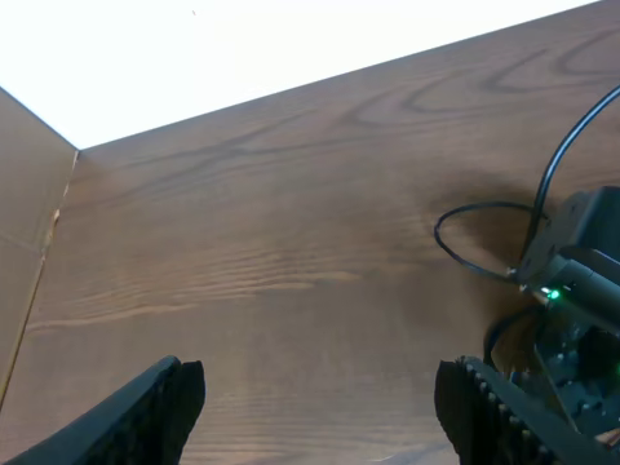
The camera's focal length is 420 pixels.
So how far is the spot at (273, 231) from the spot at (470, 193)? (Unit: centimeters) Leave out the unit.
25.8
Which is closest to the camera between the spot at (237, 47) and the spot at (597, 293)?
spot at (597, 293)
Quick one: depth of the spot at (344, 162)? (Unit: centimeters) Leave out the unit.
58.9
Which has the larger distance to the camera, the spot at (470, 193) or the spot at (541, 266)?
spot at (470, 193)
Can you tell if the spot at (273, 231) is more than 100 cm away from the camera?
No.
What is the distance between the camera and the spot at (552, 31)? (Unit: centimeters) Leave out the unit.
57.7
